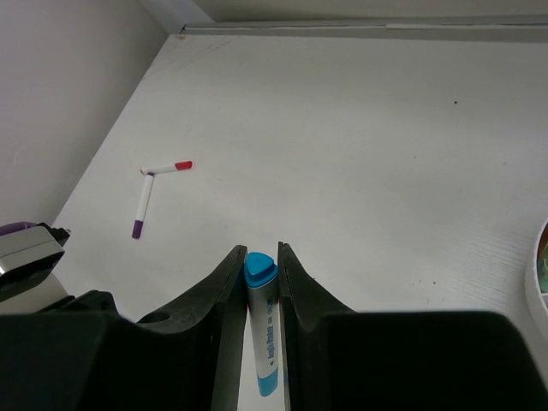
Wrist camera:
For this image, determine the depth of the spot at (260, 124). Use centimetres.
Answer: Somewhere near 52.3 centimetres.
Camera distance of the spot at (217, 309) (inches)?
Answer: Roughly 3.1 inches from the viewpoint.
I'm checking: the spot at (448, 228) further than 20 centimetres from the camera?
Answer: yes
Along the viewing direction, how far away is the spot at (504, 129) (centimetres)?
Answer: The camera is 34.4 centimetres from the spot at (504, 129).
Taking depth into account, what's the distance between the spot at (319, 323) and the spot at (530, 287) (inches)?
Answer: I'd say 10.6 inches.
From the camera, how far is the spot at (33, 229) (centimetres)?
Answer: Roughly 21.2 centimetres from the viewpoint.
